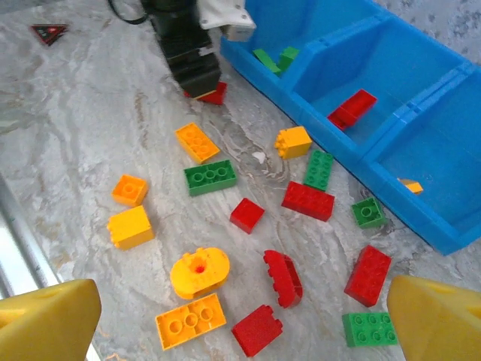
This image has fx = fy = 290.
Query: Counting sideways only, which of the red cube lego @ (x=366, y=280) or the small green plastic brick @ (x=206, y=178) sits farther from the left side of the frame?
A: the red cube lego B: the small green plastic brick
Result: A
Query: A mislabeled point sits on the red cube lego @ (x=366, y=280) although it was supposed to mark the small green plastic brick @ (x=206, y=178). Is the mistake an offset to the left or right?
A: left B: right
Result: B
